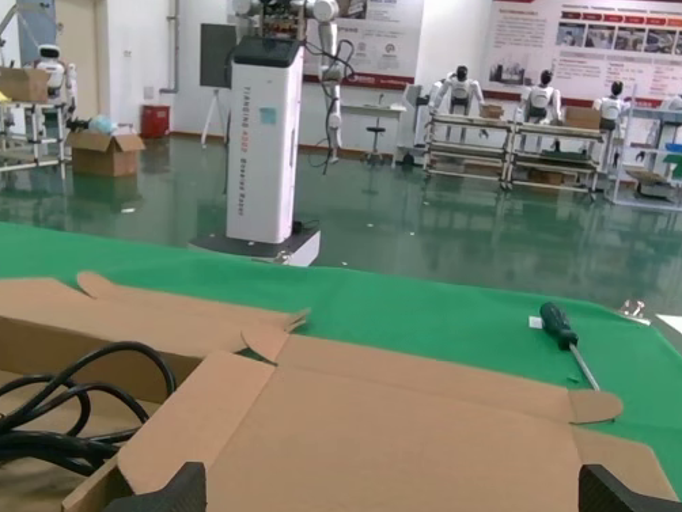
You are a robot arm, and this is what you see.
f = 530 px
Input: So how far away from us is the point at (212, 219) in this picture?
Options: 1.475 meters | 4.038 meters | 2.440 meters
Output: 4.038 meters
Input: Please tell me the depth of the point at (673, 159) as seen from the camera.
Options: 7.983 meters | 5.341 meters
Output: 5.341 meters
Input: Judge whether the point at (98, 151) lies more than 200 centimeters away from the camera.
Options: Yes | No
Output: Yes
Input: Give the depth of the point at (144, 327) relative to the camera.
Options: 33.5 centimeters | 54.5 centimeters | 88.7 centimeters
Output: 54.5 centimeters
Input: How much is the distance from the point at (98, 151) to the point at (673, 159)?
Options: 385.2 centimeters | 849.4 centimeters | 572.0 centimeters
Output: 572.0 centimeters
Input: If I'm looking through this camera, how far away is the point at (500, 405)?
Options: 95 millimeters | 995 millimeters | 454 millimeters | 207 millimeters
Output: 454 millimeters
